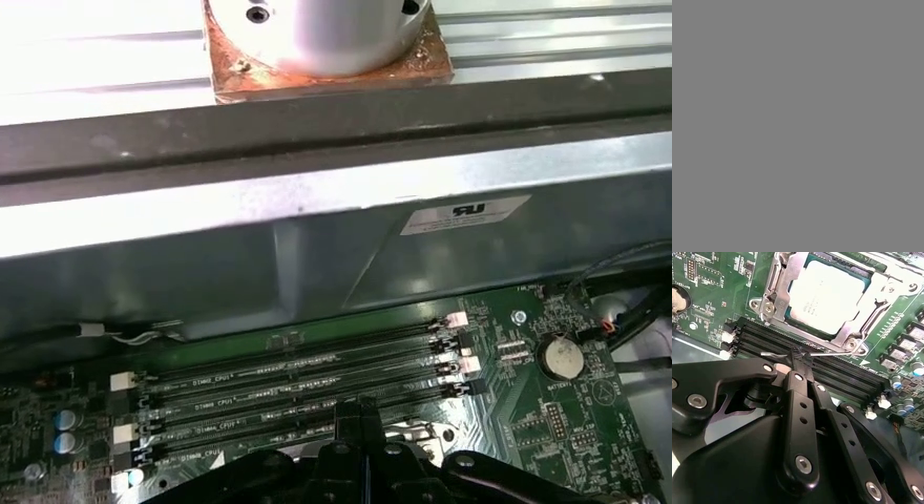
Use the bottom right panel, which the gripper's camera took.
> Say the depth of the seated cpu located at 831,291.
Roughly 13.8 centimeters
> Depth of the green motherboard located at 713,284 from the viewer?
Roughly 15.7 centimeters
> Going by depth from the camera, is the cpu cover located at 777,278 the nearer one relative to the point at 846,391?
Yep
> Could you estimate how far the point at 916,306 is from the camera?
Roughly 14.3 centimeters
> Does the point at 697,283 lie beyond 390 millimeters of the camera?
Nope
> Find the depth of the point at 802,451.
Roughly 6.7 centimeters
